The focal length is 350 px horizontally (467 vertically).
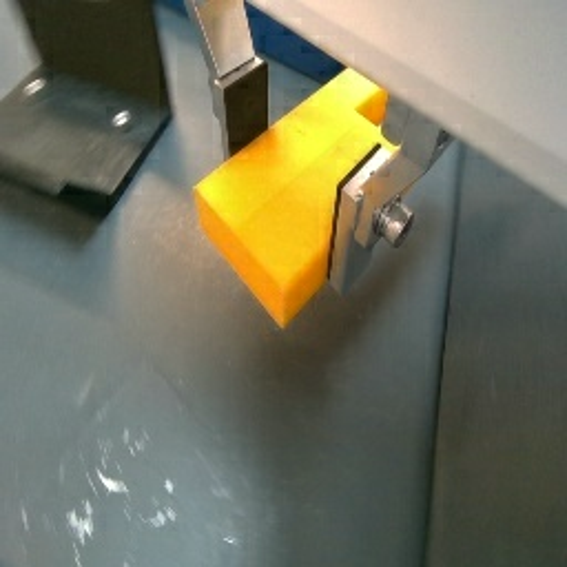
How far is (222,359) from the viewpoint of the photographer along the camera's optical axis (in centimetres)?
17.7

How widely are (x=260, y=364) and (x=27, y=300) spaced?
0.434 ft

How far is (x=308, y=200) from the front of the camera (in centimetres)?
14.1

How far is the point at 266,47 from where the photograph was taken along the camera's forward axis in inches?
11.75

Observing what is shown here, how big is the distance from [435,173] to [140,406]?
0.718 ft

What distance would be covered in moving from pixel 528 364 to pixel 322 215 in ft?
0.316

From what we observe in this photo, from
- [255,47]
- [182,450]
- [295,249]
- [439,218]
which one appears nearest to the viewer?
[295,249]

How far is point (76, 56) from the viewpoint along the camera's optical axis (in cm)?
25.2

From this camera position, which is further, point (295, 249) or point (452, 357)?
point (452, 357)

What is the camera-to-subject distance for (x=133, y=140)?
238mm

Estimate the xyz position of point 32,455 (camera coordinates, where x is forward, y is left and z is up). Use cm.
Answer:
(15.5, 11.1, -5.8)

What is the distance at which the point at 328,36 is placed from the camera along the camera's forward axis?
7.8 centimetres

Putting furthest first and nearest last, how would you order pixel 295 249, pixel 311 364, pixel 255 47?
pixel 255 47
pixel 311 364
pixel 295 249

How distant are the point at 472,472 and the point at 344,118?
0.128 m

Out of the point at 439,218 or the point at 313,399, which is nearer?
the point at 313,399

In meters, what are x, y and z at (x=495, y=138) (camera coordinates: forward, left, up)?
(0.062, -0.039, 0.020)

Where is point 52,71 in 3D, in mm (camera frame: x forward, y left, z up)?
(267, 176, 124)

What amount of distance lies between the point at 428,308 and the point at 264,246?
112mm

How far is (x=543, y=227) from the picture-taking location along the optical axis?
16.6 cm

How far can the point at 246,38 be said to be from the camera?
14.2cm

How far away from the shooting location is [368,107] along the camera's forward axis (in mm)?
178

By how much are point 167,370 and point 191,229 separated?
71mm

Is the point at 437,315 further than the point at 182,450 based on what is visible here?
Yes
